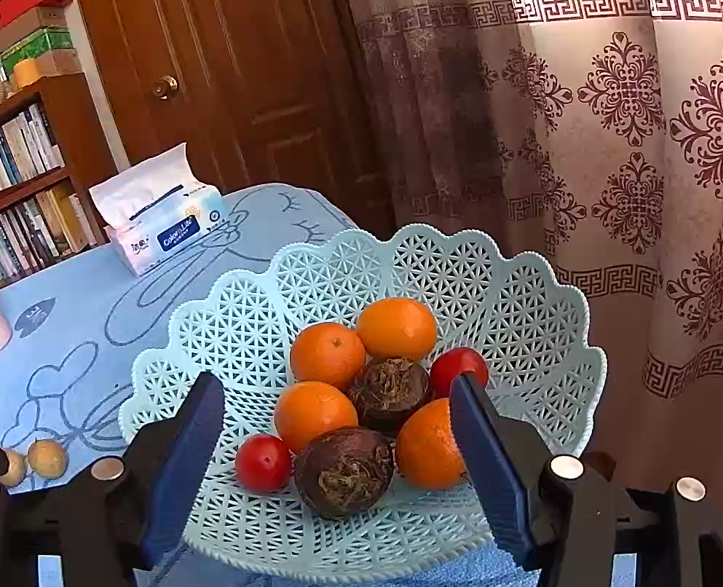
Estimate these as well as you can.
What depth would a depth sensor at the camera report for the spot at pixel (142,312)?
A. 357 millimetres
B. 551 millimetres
A. 357 millimetres
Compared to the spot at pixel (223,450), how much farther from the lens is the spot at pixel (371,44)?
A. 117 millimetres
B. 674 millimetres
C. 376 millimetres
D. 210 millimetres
B. 674 millimetres
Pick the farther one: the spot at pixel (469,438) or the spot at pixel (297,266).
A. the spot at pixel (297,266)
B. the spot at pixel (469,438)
A. the spot at pixel (297,266)
